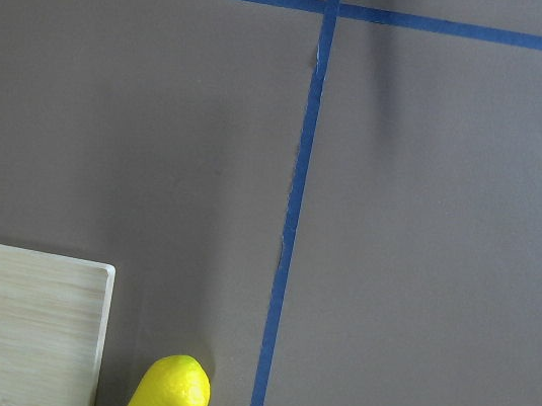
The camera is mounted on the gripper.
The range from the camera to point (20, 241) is 36.7 centimeters.
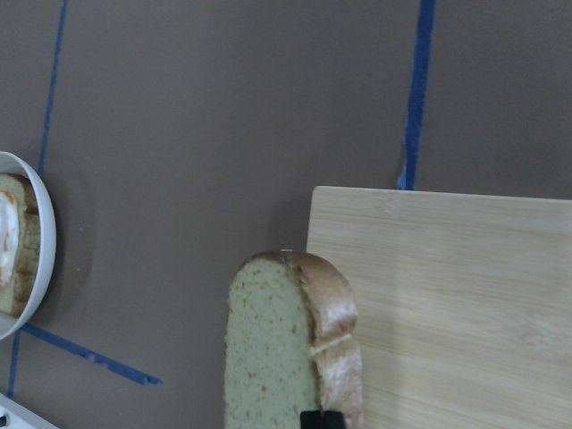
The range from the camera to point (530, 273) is 20.6 centimeters.
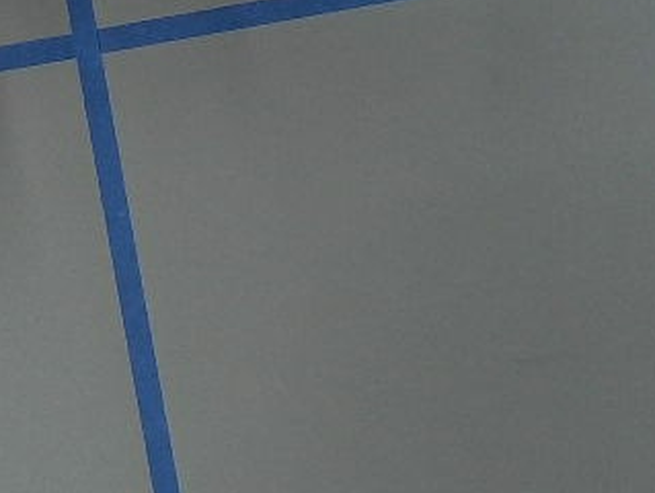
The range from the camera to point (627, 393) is 39.4 centimeters.
